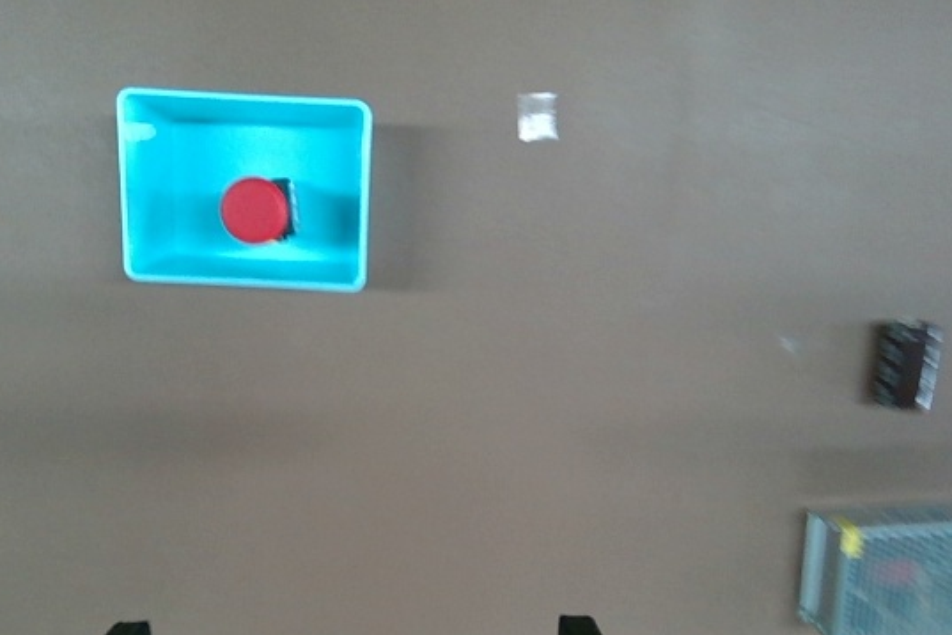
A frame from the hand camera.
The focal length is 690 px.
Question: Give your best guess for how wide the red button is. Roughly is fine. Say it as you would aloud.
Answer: four centimetres

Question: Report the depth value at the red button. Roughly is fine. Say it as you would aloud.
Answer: forty centimetres

